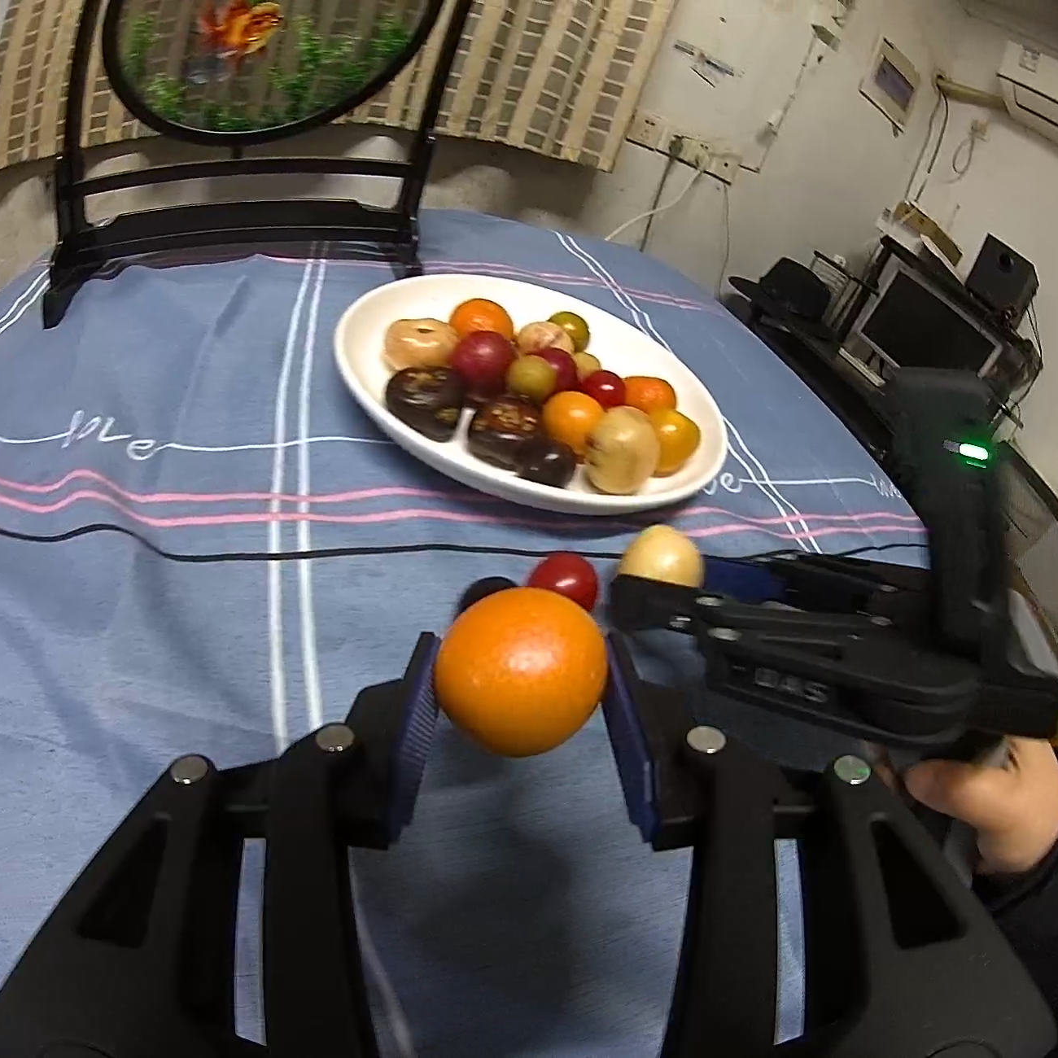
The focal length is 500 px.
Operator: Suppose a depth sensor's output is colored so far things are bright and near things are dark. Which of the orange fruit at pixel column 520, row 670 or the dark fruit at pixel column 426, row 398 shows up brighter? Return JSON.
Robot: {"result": "the dark fruit"}
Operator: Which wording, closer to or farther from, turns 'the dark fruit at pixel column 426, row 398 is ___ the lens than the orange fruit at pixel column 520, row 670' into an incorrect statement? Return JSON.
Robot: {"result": "closer to"}
